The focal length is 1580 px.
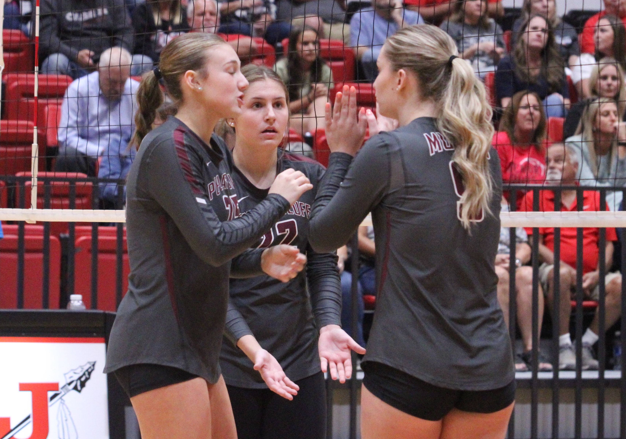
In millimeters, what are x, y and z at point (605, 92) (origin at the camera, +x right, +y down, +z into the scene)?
(2264, -981, 12267)

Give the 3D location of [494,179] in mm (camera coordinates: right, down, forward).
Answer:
(463, -103, 4031)

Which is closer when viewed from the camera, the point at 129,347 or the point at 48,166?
the point at 129,347

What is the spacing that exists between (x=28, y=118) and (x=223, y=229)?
9.15m

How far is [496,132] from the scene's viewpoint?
10.3 m

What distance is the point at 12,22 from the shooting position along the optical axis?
13.4 metres

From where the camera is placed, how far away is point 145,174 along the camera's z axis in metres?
3.97

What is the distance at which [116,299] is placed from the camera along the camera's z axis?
861 centimetres

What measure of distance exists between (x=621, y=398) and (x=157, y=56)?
17.8 ft

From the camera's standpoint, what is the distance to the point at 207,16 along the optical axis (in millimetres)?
12983

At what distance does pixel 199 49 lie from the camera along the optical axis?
4373mm

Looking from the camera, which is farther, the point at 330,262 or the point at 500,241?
the point at 500,241

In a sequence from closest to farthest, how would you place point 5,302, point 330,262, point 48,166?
point 330,262 < point 5,302 < point 48,166

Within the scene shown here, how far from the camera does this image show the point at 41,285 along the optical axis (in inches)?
372

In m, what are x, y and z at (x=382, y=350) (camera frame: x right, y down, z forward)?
(0.17, 0.31, 3.78)

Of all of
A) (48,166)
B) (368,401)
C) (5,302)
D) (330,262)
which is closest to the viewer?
(368,401)

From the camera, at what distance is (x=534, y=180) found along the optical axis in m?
9.25

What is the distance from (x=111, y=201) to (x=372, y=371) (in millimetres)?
5932

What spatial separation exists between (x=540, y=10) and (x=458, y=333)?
10481 millimetres

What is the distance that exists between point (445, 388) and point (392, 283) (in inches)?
11.9

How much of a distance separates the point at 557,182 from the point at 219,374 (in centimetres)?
641

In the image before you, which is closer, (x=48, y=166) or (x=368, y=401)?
(x=368, y=401)

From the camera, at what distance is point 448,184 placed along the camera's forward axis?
150 inches
